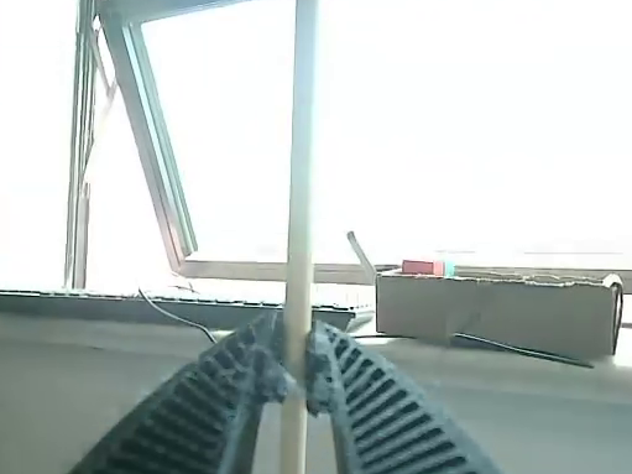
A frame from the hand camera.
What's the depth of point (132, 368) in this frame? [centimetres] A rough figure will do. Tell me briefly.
Estimated at 59 cm.

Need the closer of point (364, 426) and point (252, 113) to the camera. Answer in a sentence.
Point (364, 426) is nearer the lens.

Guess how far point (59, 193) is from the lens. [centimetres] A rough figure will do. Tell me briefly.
80 cm.

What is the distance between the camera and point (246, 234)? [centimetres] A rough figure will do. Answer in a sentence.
I'd estimate 95 cm.

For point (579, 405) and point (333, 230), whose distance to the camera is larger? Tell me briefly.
Point (333, 230), by depth.

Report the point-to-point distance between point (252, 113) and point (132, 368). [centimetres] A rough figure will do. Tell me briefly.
Somewhere around 47 cm.

